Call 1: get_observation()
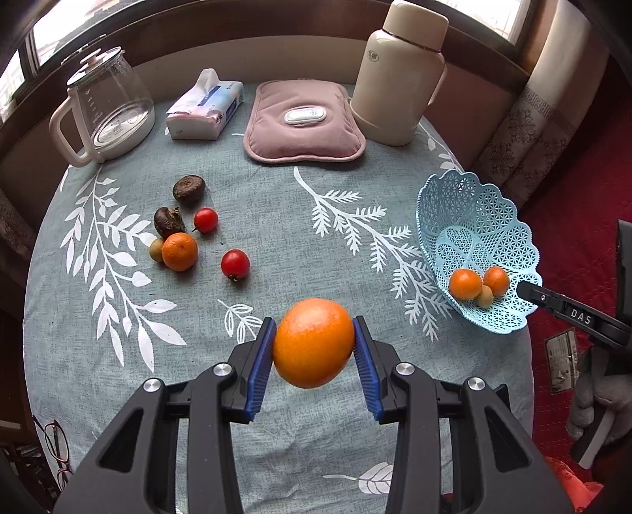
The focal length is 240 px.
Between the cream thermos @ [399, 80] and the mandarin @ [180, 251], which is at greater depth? The cream thermos
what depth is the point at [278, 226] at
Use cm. 27.1 centimeters
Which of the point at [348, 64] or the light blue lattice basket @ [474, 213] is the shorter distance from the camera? The light blue lattice basket @ [474, 213]
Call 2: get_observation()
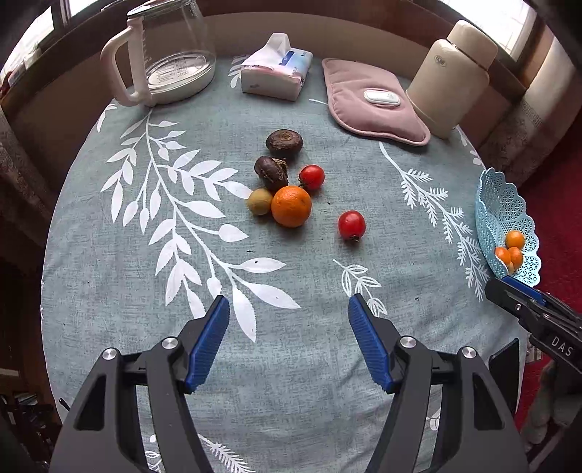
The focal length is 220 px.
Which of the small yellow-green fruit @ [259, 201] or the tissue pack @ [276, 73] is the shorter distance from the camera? The small yellow-green fruit
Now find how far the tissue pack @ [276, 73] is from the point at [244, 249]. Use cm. 25.8 centimeters
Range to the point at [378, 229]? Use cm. 23.7 centimeters
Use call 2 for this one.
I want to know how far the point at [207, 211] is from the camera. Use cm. 22.2 centimeters
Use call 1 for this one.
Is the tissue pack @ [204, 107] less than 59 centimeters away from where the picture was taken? Yes
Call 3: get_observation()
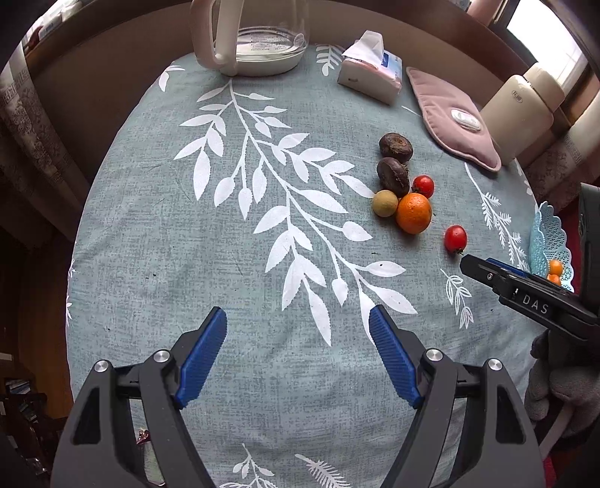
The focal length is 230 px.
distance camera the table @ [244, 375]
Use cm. 15.3 centimeters
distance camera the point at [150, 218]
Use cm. 17.7 centimeters
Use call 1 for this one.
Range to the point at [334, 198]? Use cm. 29.2 centimeters
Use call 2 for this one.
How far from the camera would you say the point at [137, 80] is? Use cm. 21.7 centimeters
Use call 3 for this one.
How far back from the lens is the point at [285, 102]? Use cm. 24.6 centimeters
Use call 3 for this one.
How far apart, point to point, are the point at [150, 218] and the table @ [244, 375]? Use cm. 15.6 centimeters
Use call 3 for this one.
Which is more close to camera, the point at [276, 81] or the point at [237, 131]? The point at [237, 131]
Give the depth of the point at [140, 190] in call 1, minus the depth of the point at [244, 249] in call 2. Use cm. 5.7 centimeters
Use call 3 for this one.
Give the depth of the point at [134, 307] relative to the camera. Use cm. 15.1 centimeters
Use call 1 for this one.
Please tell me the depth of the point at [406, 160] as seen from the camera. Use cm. 34.3 centimeters
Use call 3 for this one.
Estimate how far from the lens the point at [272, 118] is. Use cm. 23.3 centimeters
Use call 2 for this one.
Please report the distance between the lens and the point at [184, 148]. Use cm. 24.4 centimeters
